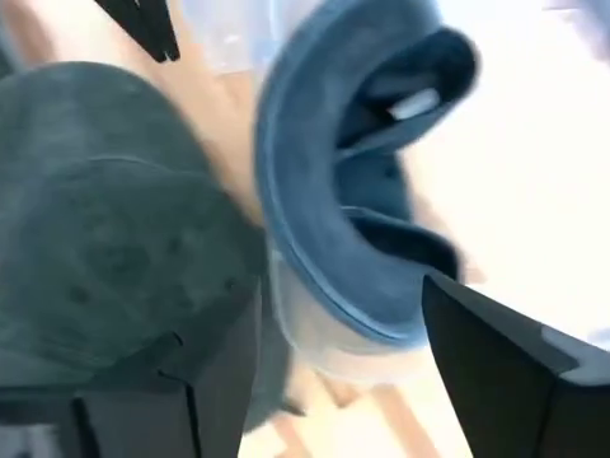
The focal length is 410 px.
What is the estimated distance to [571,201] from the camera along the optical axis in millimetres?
322

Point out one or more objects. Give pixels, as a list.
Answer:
- dark blue hat (345, 191)

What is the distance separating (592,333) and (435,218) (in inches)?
5.83

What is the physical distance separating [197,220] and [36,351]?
112 millimetres

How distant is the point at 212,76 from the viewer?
0.321 metres

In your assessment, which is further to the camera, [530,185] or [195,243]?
[530,185]

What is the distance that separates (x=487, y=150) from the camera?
0.325 metres

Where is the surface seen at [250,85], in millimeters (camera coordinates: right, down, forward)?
(-42, -112, 322)

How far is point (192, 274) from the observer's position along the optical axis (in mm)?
224

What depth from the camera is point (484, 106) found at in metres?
0.331

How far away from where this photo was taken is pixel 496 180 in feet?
1.054

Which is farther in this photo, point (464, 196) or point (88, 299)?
point (464, 196)

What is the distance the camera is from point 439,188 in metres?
0.318

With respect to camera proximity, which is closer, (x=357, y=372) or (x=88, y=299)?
(x=88, y=299)

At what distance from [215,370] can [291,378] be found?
0.781ft

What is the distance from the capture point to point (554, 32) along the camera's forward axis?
346 mm

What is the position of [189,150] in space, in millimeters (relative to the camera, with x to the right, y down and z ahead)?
(-82, -56, 297)

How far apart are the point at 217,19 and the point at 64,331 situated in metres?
0.254
